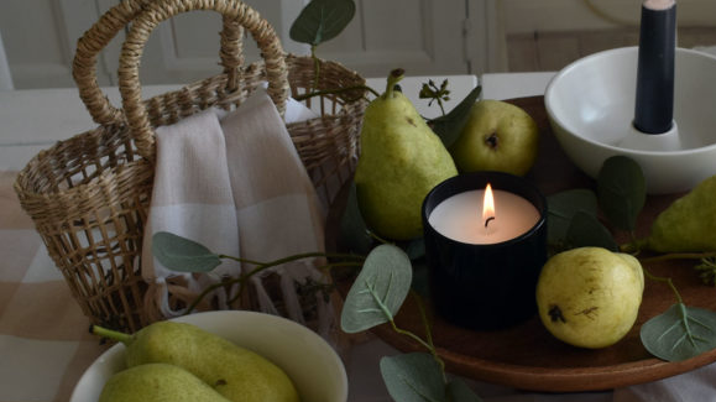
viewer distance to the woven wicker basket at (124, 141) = 1.25 m
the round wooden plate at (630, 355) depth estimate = 1.13 m
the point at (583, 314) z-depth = 1.09 m
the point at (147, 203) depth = 1.21 m
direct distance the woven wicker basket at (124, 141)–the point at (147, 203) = 0.07 m
